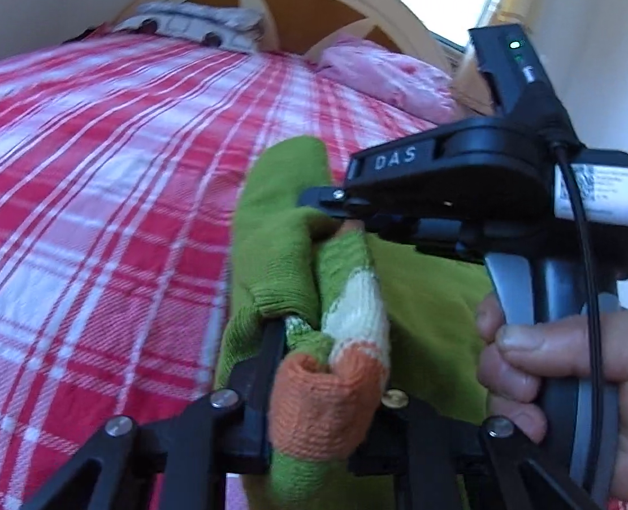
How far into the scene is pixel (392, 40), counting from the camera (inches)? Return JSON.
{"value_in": 50.2}

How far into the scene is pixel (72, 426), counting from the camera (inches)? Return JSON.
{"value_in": 4.2}

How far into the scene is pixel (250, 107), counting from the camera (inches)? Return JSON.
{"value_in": 19.6}

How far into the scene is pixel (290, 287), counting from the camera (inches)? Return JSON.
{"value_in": 4.2}

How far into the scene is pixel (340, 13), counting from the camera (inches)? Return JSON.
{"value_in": 47.5}

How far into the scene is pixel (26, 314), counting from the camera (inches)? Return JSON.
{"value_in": 5.2}

